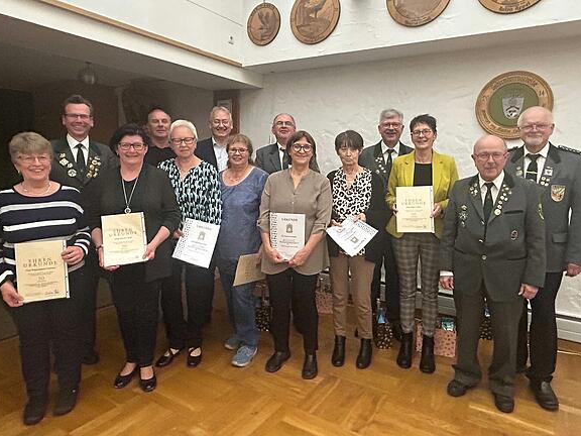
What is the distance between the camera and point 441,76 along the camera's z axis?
135 inches

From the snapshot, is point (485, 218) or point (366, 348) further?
point (366, 348)

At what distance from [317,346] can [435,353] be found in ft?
2.84

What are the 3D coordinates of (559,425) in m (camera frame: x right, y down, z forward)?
(1.41, 1.08, 2.03)

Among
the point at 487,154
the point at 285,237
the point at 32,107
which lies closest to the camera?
the point at 487,154

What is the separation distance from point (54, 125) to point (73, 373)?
467 centimetres

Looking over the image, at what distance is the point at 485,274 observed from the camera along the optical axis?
2045 mm

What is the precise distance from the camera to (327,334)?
310 centimetres

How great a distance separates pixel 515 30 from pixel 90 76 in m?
3.81

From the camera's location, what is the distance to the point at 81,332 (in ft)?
6.99

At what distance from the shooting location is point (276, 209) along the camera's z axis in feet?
7.56

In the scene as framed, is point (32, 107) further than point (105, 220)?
Yes

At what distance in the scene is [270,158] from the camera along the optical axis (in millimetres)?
3150

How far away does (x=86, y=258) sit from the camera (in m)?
2.10

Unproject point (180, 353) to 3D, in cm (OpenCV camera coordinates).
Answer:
(-77, 95, 273)

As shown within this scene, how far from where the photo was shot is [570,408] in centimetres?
218

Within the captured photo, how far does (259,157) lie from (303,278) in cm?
127

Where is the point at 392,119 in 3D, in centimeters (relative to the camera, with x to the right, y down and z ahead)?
(71, -68, 269)

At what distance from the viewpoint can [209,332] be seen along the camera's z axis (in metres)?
3.14

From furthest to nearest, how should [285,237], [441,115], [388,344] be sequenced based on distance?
[441,115] > [388,344] > [285,237]

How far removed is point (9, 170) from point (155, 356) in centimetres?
560

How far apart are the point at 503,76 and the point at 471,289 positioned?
78.7 inches
